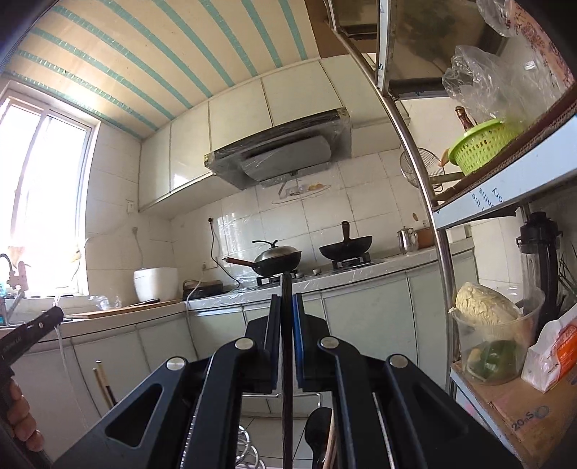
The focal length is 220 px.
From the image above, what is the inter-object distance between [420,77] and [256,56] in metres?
1.234

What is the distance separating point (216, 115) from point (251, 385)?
1.693 m

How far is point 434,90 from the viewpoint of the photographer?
428 millimetres

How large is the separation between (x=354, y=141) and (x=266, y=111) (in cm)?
59.8

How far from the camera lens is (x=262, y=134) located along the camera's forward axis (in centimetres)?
112.1

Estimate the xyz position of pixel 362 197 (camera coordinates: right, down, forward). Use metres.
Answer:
(0.519, -0.329, 1.448)

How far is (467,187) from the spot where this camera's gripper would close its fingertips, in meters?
0.341

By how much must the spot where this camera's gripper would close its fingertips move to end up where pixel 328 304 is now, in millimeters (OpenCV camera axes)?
(178, 218, 800)

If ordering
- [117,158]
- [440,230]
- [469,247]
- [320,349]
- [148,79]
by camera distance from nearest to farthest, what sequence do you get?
1. [320,349]
2. [440,230]
3. [469,247]
4. [148,79]
5. [117,158]

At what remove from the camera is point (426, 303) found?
0.809 m

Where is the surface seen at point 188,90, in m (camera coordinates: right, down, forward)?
(-0.747, -1.166, 1.249)

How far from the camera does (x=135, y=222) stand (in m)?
1.453

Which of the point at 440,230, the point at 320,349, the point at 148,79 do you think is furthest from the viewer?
the point at 148,79

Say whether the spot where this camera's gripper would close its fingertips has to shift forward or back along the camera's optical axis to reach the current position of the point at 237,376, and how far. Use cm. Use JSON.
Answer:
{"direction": "back", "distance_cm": 6.7}

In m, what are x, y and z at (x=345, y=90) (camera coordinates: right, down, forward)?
(0.365, -0.979, 1.114)

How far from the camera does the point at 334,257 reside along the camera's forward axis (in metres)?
1.180

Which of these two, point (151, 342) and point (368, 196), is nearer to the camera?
point (151, 342)

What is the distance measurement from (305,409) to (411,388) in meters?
1.182

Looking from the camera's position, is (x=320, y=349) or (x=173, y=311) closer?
(x=320, y=349)

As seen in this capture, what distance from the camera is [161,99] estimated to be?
4.036 feet

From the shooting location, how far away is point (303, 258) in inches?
60.22

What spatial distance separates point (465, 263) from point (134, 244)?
2.071 m

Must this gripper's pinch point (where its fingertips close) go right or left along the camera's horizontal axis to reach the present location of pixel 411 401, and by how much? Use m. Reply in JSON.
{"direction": "right", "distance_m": 0.036}

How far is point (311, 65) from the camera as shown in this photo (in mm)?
1187

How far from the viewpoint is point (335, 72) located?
44.75 inches

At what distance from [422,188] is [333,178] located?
43.80 inches

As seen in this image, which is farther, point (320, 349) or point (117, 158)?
point (117, 158)
